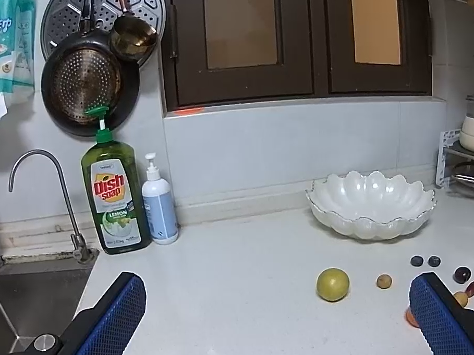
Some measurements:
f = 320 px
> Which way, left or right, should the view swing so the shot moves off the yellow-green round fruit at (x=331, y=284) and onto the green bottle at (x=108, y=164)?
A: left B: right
A
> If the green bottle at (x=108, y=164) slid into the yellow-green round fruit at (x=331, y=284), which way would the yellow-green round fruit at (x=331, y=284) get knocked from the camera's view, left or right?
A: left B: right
B
